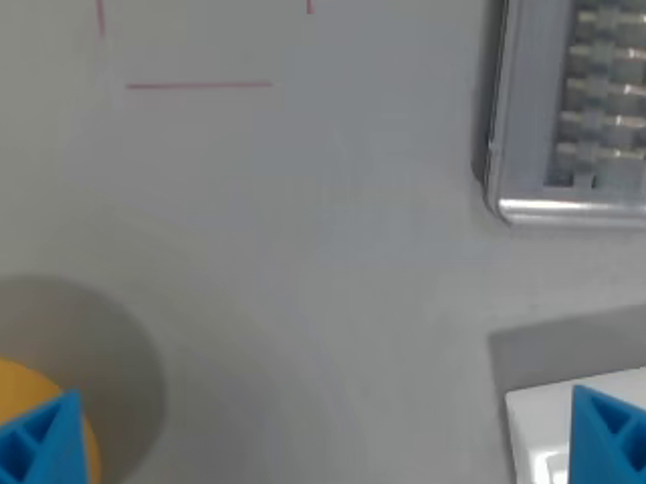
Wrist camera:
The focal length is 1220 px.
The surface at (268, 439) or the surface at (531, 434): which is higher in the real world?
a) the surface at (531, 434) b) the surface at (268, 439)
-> a
